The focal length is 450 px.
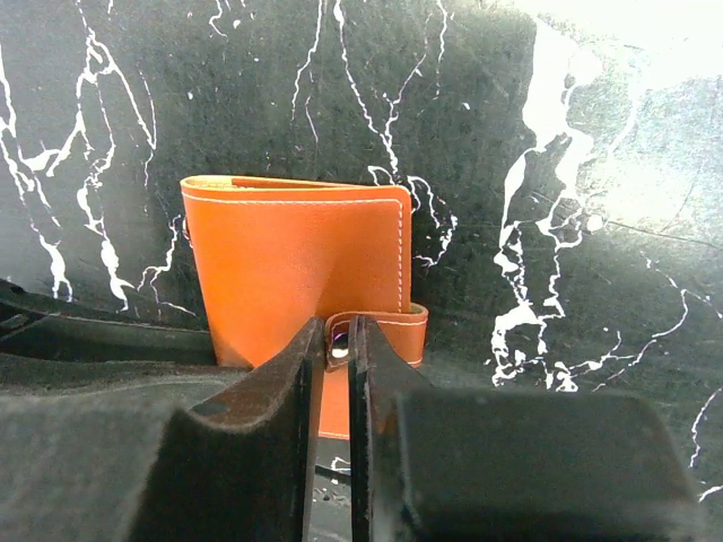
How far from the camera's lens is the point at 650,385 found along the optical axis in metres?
0.149

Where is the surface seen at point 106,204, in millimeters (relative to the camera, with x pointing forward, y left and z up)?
(181, 105, 29)

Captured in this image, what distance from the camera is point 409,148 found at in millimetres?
136

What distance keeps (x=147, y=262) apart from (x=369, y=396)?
0.147 meters

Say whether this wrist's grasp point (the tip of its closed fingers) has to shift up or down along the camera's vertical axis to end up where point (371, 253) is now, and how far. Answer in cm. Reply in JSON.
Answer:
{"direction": "up", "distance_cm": 2.4}

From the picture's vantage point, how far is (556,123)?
0.122 m

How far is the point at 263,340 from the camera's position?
164mm

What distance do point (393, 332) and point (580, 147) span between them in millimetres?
79

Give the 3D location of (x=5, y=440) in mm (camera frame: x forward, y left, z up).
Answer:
(31, 25, -12)

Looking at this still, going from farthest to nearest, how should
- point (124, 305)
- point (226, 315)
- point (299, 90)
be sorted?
point (124, 305)
point (226, 315)
point (299, 90)

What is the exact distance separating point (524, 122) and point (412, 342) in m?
0.078

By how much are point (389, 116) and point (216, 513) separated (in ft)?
0.392

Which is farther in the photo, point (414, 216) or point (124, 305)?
point (124, 305)

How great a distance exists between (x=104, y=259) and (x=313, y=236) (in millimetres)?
113

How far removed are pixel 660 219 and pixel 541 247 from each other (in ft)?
0.107

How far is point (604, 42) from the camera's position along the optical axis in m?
0.111

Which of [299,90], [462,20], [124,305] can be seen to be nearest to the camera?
[462,20]

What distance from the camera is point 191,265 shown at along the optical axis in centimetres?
18.3

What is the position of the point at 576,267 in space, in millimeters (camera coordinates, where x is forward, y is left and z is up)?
(138, -67, 3)

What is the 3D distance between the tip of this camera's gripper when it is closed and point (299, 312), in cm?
1.5

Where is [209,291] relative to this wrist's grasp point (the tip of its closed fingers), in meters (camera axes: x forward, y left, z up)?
(0.014, 0.048, 0.011)

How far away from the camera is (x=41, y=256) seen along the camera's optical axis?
0.207 metres

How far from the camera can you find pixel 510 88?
12.1 cm

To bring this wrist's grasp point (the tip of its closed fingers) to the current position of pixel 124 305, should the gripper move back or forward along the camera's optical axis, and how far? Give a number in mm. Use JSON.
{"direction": "forward", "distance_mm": 56}

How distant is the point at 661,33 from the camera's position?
10.7cm

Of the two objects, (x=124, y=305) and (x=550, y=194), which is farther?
(x=124, y=305)
